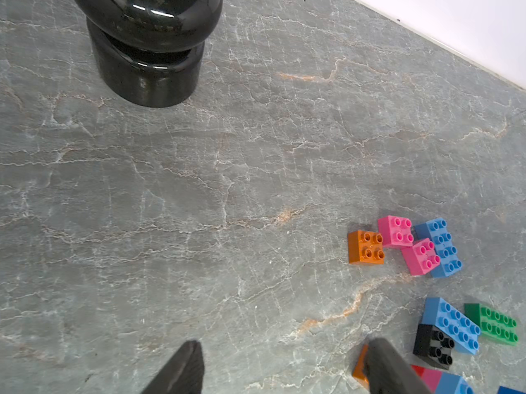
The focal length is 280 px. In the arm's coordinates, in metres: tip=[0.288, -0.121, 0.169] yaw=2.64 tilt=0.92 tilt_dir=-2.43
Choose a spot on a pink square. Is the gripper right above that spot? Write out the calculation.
Pink square: pixel (393, 226)
Going straight down, the gripper lands at: (199, 332)
Error right in the image ≈ 0.203 m
Error up in the image ≈ 0.101 m
Image right, in the arm's axes = (cos(yaw), sin(yaw)) = (cos(2.64), sin(2.64)) = (-0.877, 0.481)
Image up, in the arm's axes = (-sin(yaw), cos(yaw)) = (-0.481, -0.877)
Move = error right · image right + error up · image up = 0.203 · (-0.877, 0.481) + 0.101 · (-0.481, -0.877) = (-0.227, 0.009) m
Goal = tip + move = (0.288, -0.121) + (-0.227, 0.009) = (0.061, -0.112) m
Distance to move = √((-0.227)² + 0.009²) = 0.227 m
Lined up (within 0.02 m)? 0.227 ≥ 0.02, so no
